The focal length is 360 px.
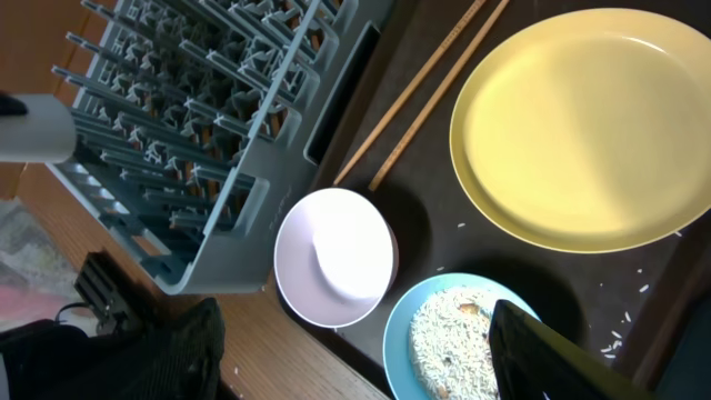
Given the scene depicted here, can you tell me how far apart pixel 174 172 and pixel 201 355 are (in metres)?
0.460

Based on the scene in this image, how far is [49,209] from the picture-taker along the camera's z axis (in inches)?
25.72

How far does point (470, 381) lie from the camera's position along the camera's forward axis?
10.89 inches

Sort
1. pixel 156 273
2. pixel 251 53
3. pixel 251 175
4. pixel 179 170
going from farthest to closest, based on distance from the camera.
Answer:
pixel 179 170
pixel 251 53
pixel 156 273
pixel 251 175

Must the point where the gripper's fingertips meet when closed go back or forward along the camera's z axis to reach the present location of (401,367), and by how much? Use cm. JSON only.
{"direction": "forward", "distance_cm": 19.3}

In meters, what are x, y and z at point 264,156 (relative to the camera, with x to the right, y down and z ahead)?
(-0.079, -0.038, 0.327)

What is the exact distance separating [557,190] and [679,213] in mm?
73

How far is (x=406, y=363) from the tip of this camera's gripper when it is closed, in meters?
0.224

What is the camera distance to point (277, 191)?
0.355 meters

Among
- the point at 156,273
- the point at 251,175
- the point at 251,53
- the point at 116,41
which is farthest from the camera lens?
the point at 116,41

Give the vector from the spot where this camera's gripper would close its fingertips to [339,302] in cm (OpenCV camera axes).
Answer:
(-1.2, 6.5, 25.2)

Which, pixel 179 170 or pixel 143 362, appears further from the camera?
pixel 179 170

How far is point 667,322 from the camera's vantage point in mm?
234

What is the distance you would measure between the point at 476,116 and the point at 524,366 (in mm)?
271

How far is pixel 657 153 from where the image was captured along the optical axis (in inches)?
9.94

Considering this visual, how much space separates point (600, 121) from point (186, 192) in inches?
17.63

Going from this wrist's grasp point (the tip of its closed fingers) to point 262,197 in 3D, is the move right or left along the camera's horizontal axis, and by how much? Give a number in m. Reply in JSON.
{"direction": "left", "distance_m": 0.086}

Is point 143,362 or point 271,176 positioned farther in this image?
point 271,176

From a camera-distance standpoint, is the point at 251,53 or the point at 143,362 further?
the point at 251,53

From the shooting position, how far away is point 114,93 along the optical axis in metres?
0.552

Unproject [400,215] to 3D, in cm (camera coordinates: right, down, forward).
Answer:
(4.5, 1.5, 33.8)

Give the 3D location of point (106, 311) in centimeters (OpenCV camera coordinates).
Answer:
(-33.8, 15.5, 49.0)

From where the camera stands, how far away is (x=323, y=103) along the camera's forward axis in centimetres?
35.2

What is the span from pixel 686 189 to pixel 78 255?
30.09 inches

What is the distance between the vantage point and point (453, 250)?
1.018ft

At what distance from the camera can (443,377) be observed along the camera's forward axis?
0.285m

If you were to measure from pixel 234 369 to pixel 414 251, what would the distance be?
25.2cm
